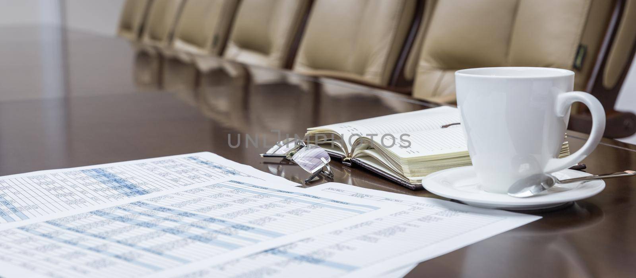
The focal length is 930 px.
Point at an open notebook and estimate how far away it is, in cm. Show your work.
Pixel: (400, 144)
Opposite edges: (305, 137), (569, 148)
Size in the image = sqrt((569 - 305)**2 + (148 - 137)**2) = 264 px
Actual size ~ 25.8 cm
Depth = focal length * actual size / size in the image = 930 * 25.8 / 264 = 90.9 cm
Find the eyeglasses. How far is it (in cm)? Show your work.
Pixel: (303, 156)
Opposite edges: (274, 145), (330, 168)
Size in the image = sqrt((330 - 274)**2 + (168 - 145)**2) = 61 px
Actual size ~ 5.9 cm
Depth = focal length * actual size / size in the image = 930 * 5.9 / 61 = 90.0 cm
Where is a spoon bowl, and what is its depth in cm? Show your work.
Pixel: (532, 185)
Opposite edges: (508, 193), (556, 179)
Size in the image = sqrt((556 - 508)**2 + (193 - 179)**2) = 50 px
Actual size ~ 4.1 cm
Depth = focal length * actual size / size in the image = 930 * 4.1 / 50 = 76.3 cm
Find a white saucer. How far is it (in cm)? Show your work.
Pixel: (480, 198)
Opposite edges: (421, 184), (602, 190)
Size in the image = sqrt((602 - 421)**2 + (190 - 184)**2) = 181 px
Actual size ~ 14.9 cm
Depth = focal length * actual size / size in the image = 930 * 14.9 / 181 = 76.6 cm
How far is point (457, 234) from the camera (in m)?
0.72
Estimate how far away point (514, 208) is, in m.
0.77
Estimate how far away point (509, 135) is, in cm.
75.5
